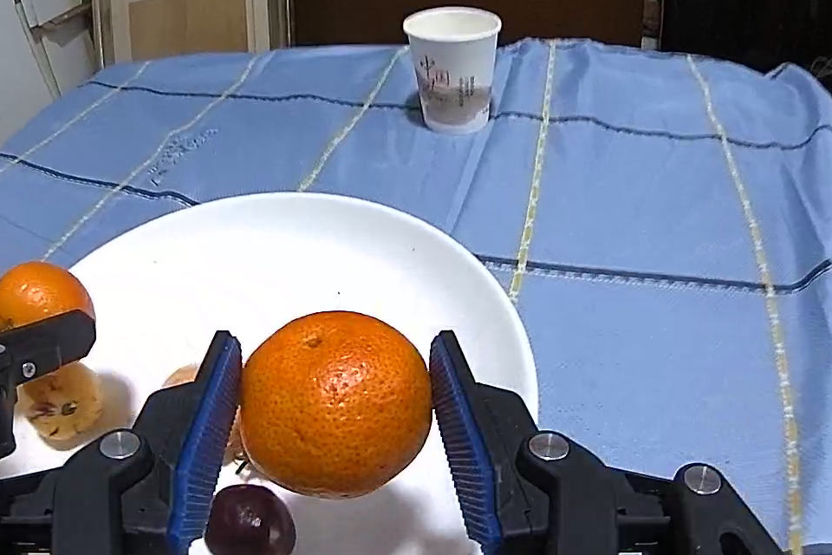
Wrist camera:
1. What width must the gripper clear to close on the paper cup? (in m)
Approximately 0.058 metres.
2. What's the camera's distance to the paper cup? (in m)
Approximately 0.352 metres.
